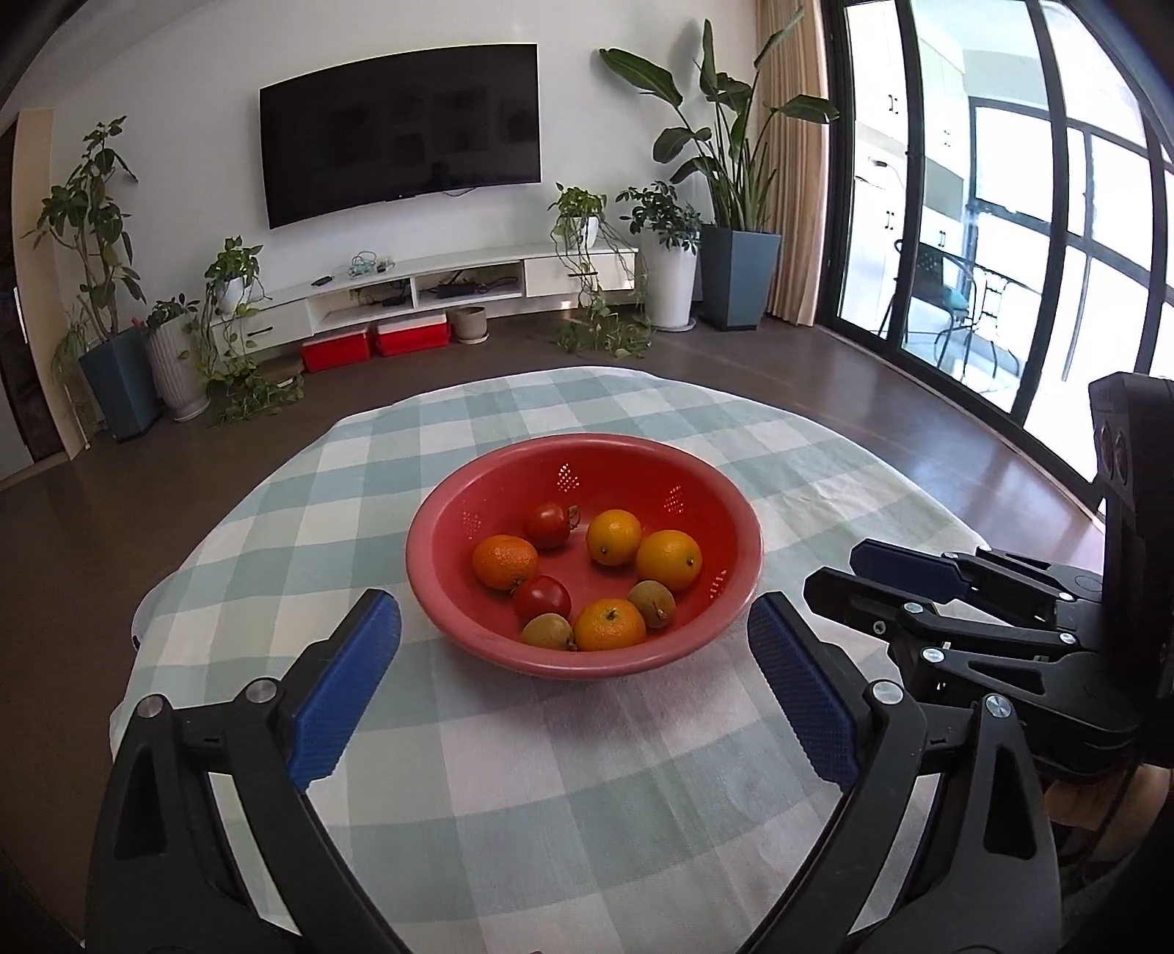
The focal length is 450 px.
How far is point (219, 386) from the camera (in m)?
1.706
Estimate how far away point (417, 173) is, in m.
1.664
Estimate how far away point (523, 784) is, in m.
0.175
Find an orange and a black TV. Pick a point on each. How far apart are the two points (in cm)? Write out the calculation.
Orange: pixel (609, 624), depth ≈ 21.9 cm
Black TV: pixel (430, 120), depth ≈ 152.4 cm
Gap in the image plane ≈ 177.9 cm
Depth gap = 152.4 - 21.9 = 130.5 cm
Total distance = sqrt(gap in the image plane^2 + depth gap^2) = sqrt(177.9^2 + 130.5^2) = 220.6 cm
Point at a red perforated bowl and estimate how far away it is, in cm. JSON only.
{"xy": [670, 488], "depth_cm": 30.3}
